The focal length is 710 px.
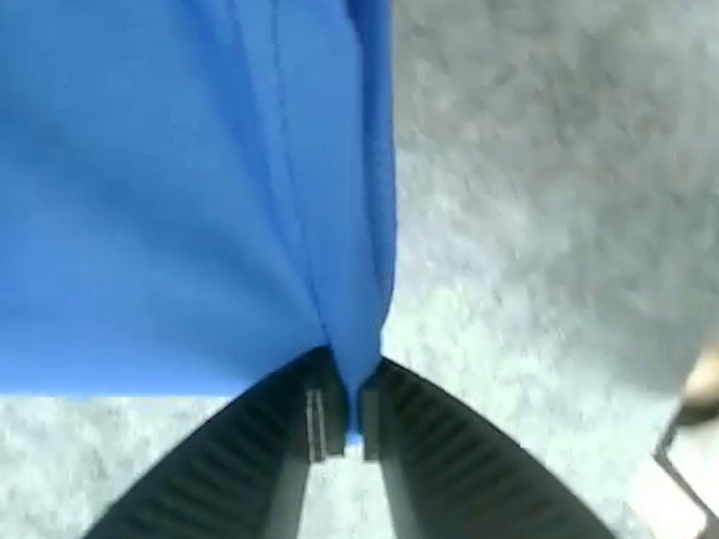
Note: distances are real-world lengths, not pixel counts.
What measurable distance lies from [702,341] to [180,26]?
0.158 meters

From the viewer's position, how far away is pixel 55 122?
0.127 m

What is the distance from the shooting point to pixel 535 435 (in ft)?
0.662

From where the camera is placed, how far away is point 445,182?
158 mm

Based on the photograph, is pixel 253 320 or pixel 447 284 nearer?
pixel 253 320

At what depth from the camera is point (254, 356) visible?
0.152 metres

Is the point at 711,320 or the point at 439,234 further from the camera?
the point at 711,320

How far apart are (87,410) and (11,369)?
27 millimetres

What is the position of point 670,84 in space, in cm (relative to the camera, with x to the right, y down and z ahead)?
(7.0, -4.1, 15.6)

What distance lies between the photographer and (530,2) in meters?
0.141

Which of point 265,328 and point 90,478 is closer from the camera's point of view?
point 265,328

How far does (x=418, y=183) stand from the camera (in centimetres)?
15.7

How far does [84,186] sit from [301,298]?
1.82 inches

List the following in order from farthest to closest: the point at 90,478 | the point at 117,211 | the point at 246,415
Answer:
the point at 90,478 > the point at 117,211 > the point at 246,415

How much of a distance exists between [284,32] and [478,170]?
5.8 cm

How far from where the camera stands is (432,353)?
0.182 meters

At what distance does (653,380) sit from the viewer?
19.9 centimetres

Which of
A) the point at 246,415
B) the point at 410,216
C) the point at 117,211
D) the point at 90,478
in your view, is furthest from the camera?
the point at 90,478

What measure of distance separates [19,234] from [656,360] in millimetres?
161

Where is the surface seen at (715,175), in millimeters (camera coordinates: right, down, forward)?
(86, -23, 169)

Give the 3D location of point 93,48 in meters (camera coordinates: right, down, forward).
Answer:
(-0.045, -0.038, 0.123)

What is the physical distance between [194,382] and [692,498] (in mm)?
178

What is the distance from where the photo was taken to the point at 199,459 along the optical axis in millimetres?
102
